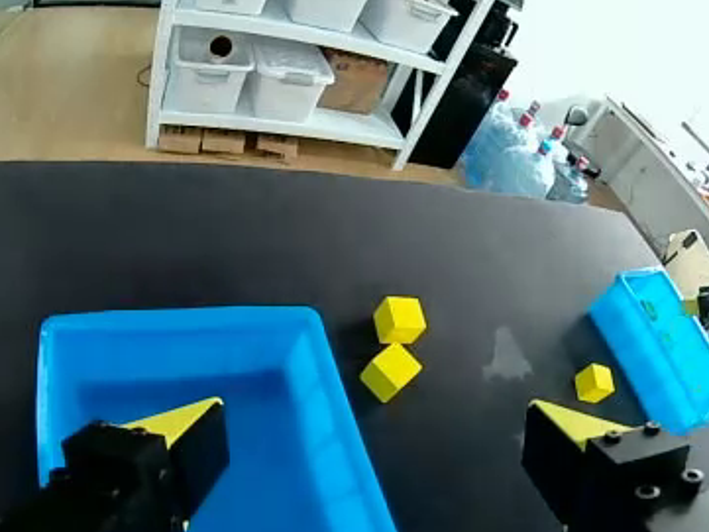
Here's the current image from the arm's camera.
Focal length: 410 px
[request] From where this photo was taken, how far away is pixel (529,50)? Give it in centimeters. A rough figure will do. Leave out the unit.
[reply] 218
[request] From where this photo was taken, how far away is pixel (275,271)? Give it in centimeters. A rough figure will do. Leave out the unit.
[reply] 35
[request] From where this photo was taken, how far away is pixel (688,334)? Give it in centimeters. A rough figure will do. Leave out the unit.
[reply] 46
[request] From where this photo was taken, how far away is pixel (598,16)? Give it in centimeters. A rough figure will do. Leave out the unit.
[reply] 204
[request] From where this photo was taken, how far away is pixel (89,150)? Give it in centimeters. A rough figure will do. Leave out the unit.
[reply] 129
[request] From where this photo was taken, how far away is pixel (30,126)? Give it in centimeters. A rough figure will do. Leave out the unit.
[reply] 123
